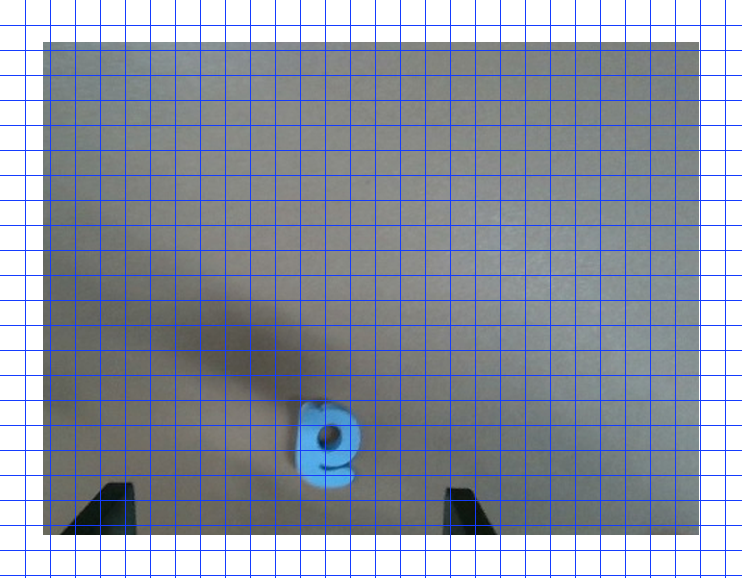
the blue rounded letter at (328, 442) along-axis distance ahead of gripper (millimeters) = 52
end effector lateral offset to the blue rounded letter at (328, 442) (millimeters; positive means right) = 12
